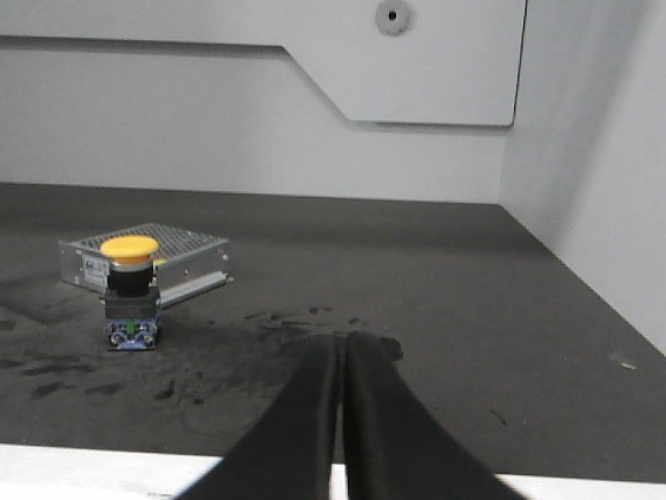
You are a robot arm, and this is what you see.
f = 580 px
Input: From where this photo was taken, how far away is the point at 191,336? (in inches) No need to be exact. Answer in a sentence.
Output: Measured from the camera, the point at 191,336 is 18 inches away.
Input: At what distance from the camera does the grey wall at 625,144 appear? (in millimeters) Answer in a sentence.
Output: The camera sees the grey wall at 625,144 at a depth of 530 millimeters.
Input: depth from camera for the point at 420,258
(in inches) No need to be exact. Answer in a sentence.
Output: In this image, the depth of the point at 420,258 is roughly 26 inches.
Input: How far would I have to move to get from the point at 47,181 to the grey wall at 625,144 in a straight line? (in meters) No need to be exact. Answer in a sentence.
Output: The actual distance between the point at 47,181 and the grey wall at 625,144 is close to 0.91 meters.
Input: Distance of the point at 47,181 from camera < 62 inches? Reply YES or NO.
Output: YES
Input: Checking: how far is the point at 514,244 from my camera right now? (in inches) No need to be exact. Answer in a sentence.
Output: The estimated depth of the point at 514,244 from the camera is 29 inches.
